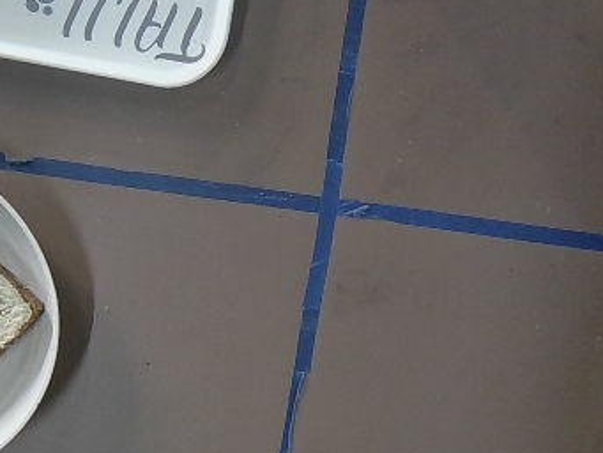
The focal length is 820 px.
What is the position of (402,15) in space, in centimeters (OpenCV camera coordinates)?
(5.6, -11.9, 47.4)

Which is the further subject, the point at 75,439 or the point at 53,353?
the point at 75,439

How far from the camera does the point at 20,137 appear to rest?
0.468 metres

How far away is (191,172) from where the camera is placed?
47.6 centimetres

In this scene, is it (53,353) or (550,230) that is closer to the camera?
(53,353)

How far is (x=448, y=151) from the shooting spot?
483 mm

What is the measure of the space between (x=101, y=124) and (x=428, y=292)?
8.46 inches

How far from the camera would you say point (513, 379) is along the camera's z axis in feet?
1.645

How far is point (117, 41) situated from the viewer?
46.4cm

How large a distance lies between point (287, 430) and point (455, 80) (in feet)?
0.751

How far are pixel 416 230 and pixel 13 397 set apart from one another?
256mm

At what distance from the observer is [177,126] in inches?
18.60

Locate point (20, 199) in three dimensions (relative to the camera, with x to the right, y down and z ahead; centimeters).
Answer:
(-16.3, -1.6, 47.1)

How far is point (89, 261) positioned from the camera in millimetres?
477

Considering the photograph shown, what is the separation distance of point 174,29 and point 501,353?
0.885 ft

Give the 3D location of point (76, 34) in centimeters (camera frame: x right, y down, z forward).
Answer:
(-12.6, -10.8, 46.2)

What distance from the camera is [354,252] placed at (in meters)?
0.487

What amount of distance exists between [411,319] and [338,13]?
0.598ft

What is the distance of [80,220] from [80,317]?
58mm

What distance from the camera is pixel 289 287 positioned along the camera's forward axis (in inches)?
19.15
